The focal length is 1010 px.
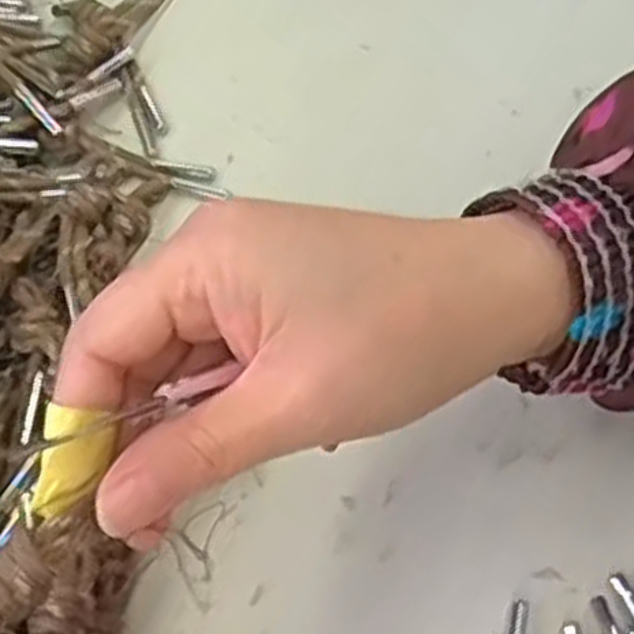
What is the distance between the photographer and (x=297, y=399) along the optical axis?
0.24 metres

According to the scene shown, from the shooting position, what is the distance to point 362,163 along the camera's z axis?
407 mm

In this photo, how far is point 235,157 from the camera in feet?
1.33

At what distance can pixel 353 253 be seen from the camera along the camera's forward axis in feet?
0.77

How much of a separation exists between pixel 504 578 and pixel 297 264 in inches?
5.69

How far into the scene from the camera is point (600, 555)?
1.049 feet

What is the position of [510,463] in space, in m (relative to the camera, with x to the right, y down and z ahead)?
(0.064, 0.048, 0.335)

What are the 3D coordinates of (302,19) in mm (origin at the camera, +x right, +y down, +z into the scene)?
(-6, -132, 435)

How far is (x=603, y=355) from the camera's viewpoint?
258 millimetres

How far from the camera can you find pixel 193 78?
42.7 centimetres

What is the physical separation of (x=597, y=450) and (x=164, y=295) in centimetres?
16.5

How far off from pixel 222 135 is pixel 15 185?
83 mm

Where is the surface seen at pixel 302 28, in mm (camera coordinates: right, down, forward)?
(-6, -127, 433)

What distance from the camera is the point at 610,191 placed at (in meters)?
0.25

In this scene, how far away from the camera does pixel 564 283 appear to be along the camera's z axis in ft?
0.80

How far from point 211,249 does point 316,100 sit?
0.646 feet

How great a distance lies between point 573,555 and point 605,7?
22.9cm
